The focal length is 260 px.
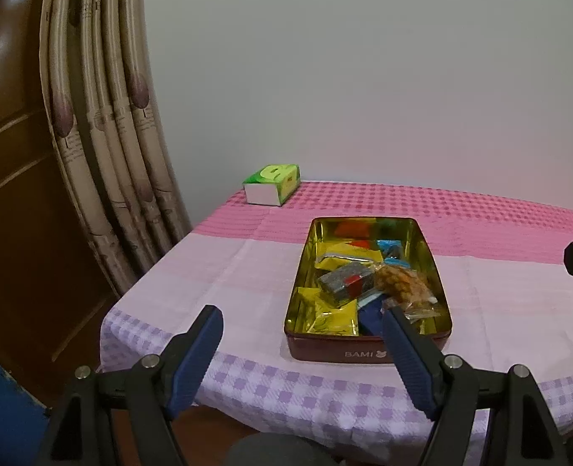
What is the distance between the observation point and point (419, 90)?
1.606 ft

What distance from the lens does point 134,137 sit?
0.751 meters

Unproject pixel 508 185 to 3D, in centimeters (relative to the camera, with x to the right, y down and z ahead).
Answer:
(59.6, -13.3, 49.8)

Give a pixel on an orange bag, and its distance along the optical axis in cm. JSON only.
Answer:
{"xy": [402, 284], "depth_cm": 27.6}

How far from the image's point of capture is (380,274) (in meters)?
0.306

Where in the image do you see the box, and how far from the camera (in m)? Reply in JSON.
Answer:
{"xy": [272, 184], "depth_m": 0.584}

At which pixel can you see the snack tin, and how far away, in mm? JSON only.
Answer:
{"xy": [367, 351], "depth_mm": 234}

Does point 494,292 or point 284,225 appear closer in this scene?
point 494,292

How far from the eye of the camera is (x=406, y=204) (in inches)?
21.25

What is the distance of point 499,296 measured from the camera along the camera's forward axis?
10.76 inches

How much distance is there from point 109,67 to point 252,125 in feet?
1.886

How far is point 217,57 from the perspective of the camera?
0.619 metres

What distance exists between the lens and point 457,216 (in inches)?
18.46

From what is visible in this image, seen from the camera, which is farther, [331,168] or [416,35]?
[331,168]

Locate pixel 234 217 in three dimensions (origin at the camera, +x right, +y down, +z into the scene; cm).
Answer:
(-11.9, -3.5, 58.6)

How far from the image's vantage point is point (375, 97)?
1.776 feet

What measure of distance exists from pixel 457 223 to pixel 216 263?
0.479 metres

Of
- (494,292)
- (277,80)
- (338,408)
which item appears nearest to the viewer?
(338,408)

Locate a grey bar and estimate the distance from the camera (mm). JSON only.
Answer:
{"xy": [345, 284], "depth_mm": 281}

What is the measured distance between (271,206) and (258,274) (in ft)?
0.789

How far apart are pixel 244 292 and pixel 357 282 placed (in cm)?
17.4
